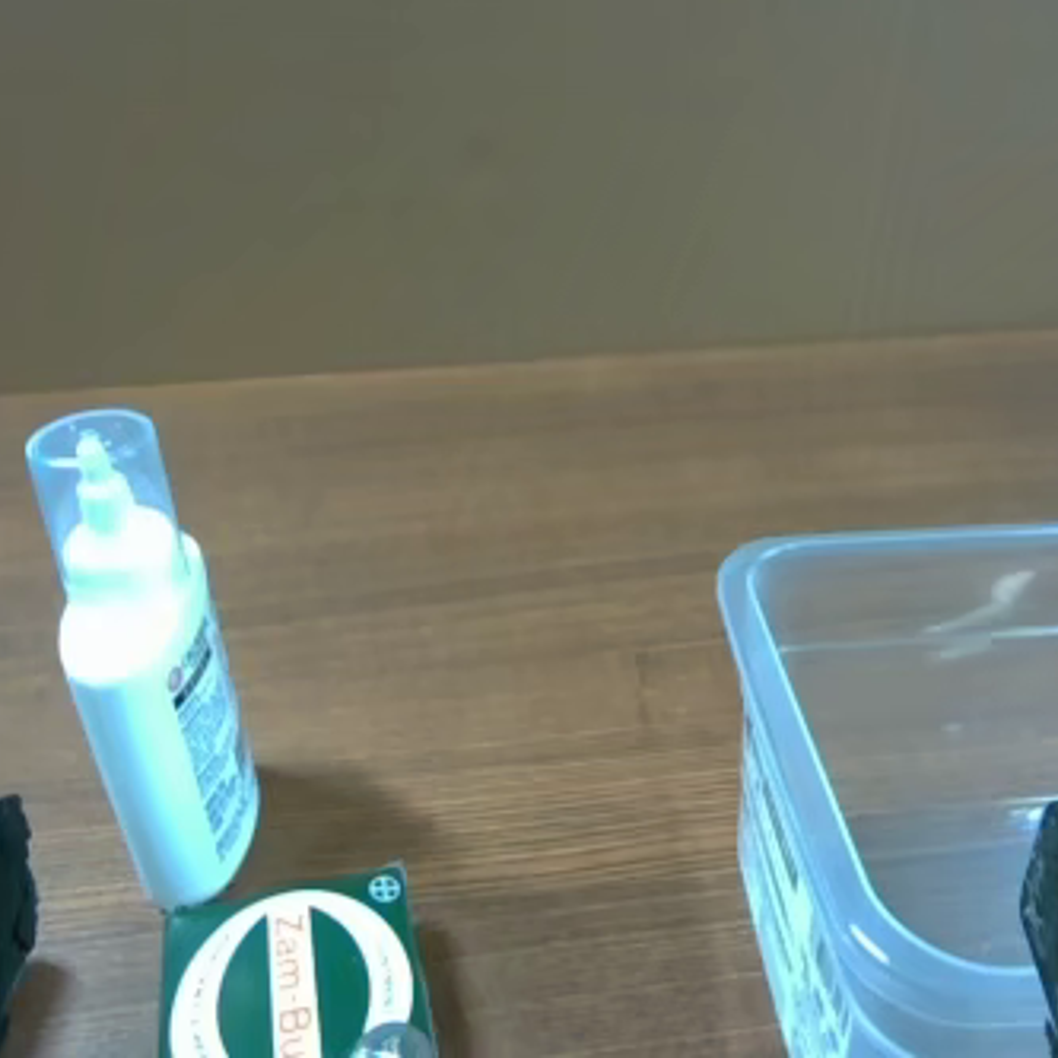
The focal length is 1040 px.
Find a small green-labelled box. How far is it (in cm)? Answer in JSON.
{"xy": [290, 980], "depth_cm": 24.0}
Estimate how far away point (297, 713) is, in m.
0.363
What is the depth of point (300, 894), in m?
0.261
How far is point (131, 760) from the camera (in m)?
0.258
